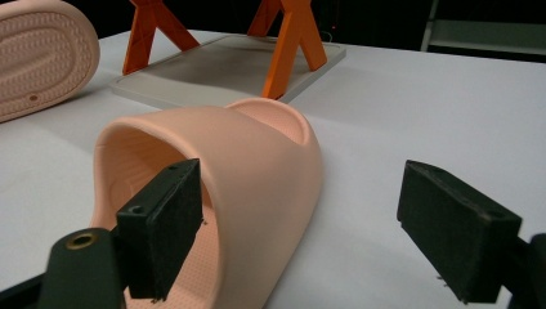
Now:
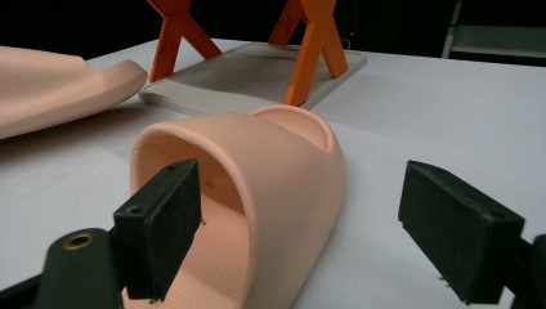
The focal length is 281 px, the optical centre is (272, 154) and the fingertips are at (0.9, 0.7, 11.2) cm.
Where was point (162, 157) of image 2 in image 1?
[129, 153]
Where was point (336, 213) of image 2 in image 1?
[313, 206]
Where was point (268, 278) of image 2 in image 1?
[241, 276]
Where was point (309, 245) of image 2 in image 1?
[285, 240]
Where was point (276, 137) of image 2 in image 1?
[249, 130]
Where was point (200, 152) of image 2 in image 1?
[167, 147]
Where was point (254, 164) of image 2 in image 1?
[225, 159]
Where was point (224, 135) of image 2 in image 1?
[194, 130]
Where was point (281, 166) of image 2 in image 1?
[254, 160]
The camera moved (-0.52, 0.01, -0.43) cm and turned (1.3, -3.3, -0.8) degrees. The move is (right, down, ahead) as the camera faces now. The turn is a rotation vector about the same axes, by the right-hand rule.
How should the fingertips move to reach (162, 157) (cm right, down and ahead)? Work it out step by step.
Same point in image 1: (129, 153)
Lens distortion: small
Corrected for the turn = (129, 153) rotated by (-1.3, 3.3, 0.8) degrees = (149, 157)
Parallax in x = 149 - 162 = -13 px
Pixels from centre = 149 - 272 = -123 px
Depth = (focal length * move right - pixels from centre * move ahead) / parallax = (281 * (-0.52) - (-123) * (-0.43)) / (-13) = (-146.12 - 52.89) / (-13) = -199.01 / (-13) = 15.3 cm
Right of the camera = (x - centre x) * depth / focal length = (162 - 272) * 15.3 / 281 = -6.0 cm
Down from the camera = (y - centre y) * depth / focal length = (157 - 154) * 15.3 / 281 = 0.2 cm
From the fingertips = (right, down, depth) - fingertips = (-6.0, 0.2, 15.3) - (0.9, 0.7, 11.2) = (-6.9, -0.5, 4.1) cm
Would closing now pinch that exact spot? no
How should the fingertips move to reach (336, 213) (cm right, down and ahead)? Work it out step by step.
Same point in image 1: (313, 206)
Lens distortion: small
Corrected for the turn = (313, 206) rotated by (-1.3, 3.3, 0.8) degrees = (329, 214)
Parallax in x = 329 - 336 = -7 px, too small to triangulate
Depth by eye ≈ 16.8 cm
Right of the camera = (x - centre x) * depth / focal length = (336 - 272) * 16.8 / 281 = 3.8 cm
Down from the camera = (y - centre y) * depth / focal length = (213 - 154) * 16.8 / 281 = 3.5 cm
From the fingertips = (right, down, depth) - fingertips = (3.8, 3.5, 16.8) - (0.9, 0.7, 11.2) = (2.9, 2.8, 5.6) cm
Would closing now pinch that exact spot? no
